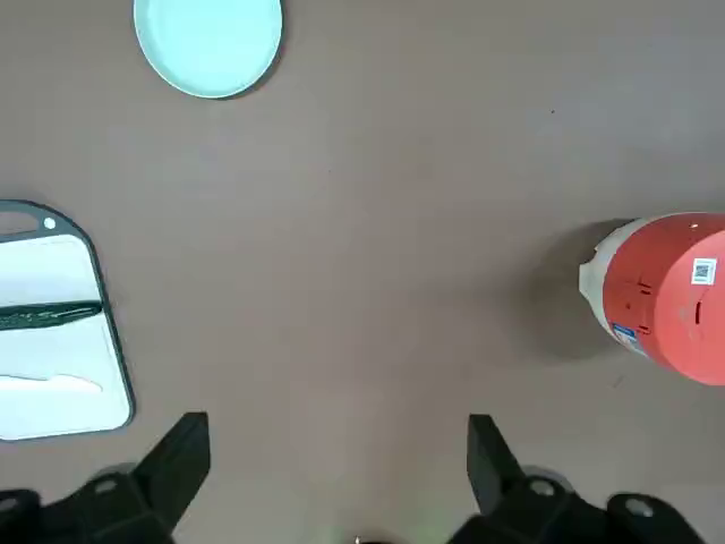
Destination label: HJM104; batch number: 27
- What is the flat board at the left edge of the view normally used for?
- It is normally used as a surface for cutting food.
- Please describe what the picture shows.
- The picture shows a plain greyish-brown surface with a light turquoise round plate at the top, a cutting board holding a cucumber and a white knife on the left, a rounded red and white object on the right, and black gripper fingers at the bottom.
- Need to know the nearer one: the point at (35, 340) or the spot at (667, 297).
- The spot at (667, 297).
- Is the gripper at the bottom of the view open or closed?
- It is open.
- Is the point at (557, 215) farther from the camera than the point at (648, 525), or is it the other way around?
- The point at (557, 215).
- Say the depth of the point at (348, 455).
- Approximately 67.4 cm.
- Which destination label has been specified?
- The specified destination label is HJM104.
